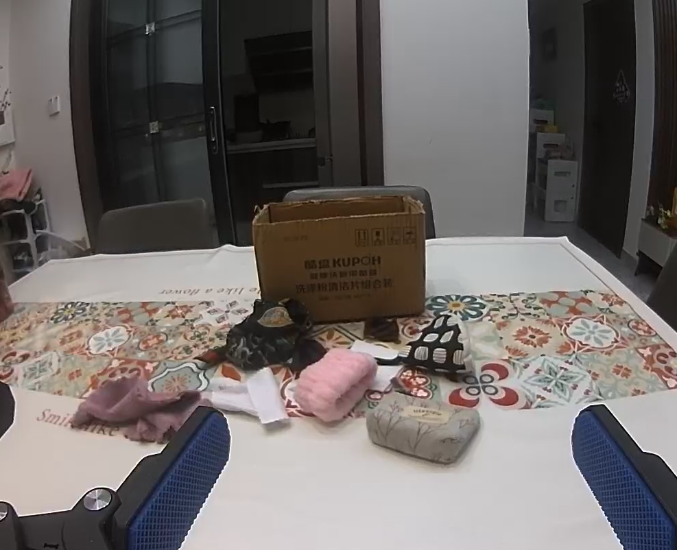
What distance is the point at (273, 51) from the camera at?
Approximately 3506 mm.
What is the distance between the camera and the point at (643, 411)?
347 mm.
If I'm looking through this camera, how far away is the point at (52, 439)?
Maybe 388 mm.
